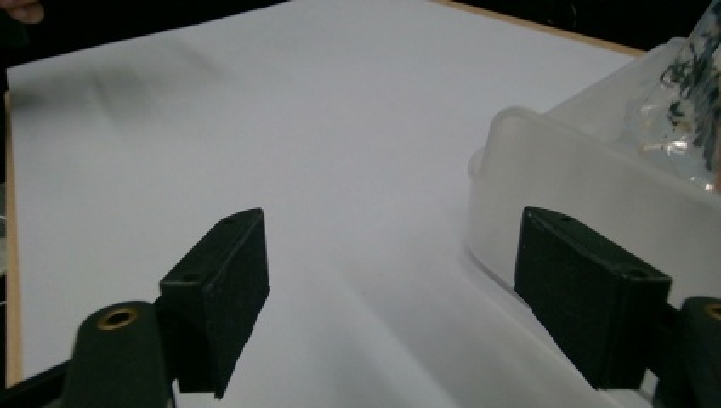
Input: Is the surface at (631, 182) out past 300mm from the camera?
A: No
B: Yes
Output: A
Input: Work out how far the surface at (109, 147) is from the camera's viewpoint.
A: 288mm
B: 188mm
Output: A
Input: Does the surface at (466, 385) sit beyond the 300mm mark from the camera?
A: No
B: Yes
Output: A
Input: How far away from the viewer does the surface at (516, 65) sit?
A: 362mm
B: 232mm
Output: A
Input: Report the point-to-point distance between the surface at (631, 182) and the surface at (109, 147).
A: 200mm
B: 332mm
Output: B
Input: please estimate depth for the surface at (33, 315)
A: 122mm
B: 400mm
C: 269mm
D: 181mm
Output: D
